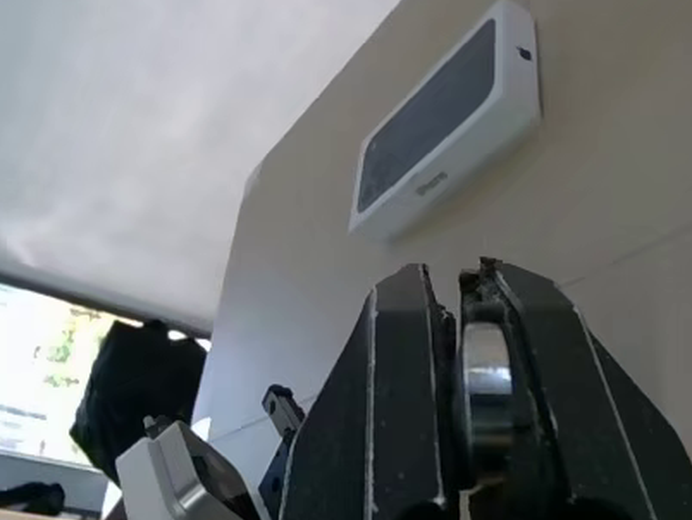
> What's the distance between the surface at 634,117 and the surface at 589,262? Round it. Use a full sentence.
As the crow flies, the surface at 634,117 to the surface at 589,262 is 7cm.
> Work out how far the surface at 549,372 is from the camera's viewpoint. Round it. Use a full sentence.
In this image, the depth of the surface at 549,372 is roughly 7cm.
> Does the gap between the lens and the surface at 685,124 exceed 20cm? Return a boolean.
true
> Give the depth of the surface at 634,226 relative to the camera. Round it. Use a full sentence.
The distance from the camera to the surface at 634,226 is 30cm.
